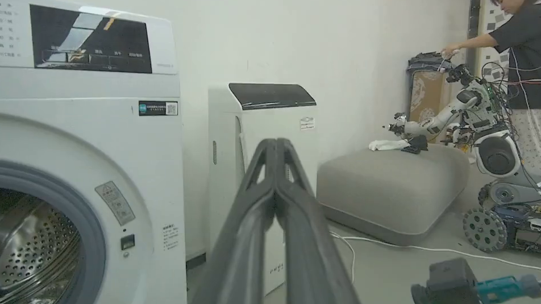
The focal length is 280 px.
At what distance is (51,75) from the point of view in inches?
14.32

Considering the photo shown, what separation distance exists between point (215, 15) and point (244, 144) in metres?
0.558

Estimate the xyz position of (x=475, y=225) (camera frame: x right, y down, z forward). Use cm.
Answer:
(91.6, 33.0, 121.6)

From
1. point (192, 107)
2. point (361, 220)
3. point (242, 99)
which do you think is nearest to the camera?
point (242, 99)

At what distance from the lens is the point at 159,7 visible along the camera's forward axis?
903 mm

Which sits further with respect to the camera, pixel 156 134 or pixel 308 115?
pixel 308 115

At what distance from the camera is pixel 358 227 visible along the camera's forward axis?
4.469ft

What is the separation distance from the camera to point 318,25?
140.8 centimetres

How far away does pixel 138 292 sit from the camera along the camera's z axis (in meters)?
0.508

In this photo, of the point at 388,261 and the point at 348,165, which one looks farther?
the point at 348,165

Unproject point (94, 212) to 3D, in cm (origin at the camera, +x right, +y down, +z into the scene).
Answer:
(-27.2, 9.3, 44.0)

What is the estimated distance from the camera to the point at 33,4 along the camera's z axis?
0.350 meters

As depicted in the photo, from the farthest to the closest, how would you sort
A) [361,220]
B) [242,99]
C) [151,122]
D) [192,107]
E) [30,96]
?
[361,220] → [192,107] → [242,99] → [151,122] → [30,96]

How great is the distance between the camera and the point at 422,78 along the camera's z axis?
222.0 centimetres

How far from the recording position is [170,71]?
47.8 centimetres

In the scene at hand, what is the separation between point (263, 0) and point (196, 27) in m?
0.355

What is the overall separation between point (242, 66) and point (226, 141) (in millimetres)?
418

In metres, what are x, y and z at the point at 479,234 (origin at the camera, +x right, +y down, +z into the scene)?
(0.929, 0.371, 1.209)

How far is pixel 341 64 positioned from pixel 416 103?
1083 mm

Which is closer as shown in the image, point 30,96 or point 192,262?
point 30,96

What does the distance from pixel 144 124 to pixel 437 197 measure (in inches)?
50.91

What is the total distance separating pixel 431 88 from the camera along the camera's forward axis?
2.193m

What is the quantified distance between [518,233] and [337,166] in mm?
819
